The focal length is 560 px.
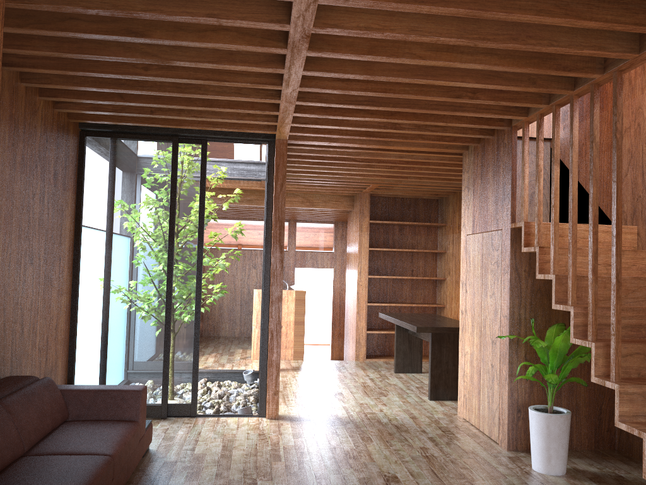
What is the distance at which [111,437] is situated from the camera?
9.63 feet

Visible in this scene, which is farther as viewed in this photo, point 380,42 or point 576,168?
point 576,168

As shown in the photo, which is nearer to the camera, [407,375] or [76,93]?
[76,93]

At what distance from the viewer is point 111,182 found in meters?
4.49

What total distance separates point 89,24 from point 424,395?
441cm

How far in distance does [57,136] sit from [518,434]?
12.7 feet

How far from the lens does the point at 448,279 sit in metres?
7.72

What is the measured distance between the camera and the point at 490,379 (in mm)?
4224

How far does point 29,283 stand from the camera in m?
3.60

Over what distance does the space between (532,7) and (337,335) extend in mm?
8247

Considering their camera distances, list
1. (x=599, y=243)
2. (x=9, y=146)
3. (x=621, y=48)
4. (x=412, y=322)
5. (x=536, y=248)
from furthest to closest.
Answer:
(x=412, y=322)
(x=599, y=243)
(x=536, y=248)
(x=9, y=146)
(x=621, y=48)

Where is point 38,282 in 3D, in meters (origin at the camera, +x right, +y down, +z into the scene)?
(-1.97, 0.25, 3.75)

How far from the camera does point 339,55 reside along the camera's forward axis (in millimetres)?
2782

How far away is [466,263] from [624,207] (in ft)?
4.26

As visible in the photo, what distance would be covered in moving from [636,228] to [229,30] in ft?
9.84

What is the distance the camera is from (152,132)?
14.8 ft

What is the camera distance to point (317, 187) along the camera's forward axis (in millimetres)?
7294

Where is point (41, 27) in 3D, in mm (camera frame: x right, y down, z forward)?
(-1345, -1008, 2586)

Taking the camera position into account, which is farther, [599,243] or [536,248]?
[599,243]

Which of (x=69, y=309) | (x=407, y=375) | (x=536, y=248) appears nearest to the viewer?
(x=536, y=248)

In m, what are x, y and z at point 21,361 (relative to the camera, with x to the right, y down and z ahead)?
(-1.95, 0.73, 3.51)

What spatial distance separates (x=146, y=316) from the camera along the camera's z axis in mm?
4487

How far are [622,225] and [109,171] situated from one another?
3.94 meters
